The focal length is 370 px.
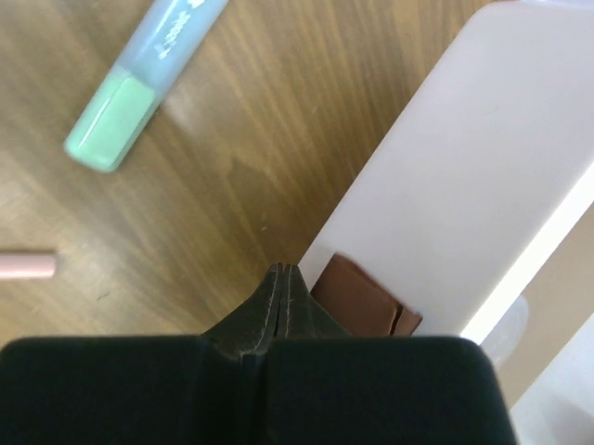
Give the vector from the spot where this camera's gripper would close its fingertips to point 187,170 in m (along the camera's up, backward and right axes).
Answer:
(0.049, -0.050, -0.055)

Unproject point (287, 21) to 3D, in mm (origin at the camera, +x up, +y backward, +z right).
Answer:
(105, -188, -6)

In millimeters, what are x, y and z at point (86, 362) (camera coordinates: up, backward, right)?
(-12, -33, -19)

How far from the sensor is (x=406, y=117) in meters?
0.143

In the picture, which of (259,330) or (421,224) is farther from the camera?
(421,224)

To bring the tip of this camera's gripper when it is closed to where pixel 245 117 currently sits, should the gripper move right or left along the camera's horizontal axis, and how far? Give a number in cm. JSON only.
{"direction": "left", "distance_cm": 2.4}

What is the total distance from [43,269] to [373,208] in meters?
0.164

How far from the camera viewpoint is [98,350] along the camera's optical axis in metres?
0.033

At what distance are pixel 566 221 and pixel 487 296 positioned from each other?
3.1 cm

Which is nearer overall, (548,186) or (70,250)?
(548,186)

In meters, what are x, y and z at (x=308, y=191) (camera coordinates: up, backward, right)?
(0.022, -0.245, 0.006)

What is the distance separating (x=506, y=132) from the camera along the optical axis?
4.52 inches

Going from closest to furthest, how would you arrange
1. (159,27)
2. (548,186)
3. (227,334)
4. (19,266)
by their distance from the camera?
(227,334), (548,186), (159,27), (19,266)

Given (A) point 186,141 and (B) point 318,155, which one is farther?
(B) point 318,155

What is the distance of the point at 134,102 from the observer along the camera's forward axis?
157mm

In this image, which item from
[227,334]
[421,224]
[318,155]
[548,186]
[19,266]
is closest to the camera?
[227,334]

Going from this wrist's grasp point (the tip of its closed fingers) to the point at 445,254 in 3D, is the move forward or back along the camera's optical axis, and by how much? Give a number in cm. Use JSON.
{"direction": "back", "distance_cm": 3.3}

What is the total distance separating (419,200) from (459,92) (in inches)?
1.67

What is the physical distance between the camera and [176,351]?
3.3cm

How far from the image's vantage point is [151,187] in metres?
0.194

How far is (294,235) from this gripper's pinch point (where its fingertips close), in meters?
0.108

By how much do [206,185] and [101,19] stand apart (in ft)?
0.299

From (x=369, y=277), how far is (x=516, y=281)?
4.6cm

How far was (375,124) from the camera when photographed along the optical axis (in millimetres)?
245

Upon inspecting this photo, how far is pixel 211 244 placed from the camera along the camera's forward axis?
0.228 metres

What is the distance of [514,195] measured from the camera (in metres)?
0.107

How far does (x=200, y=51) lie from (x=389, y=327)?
0.152m
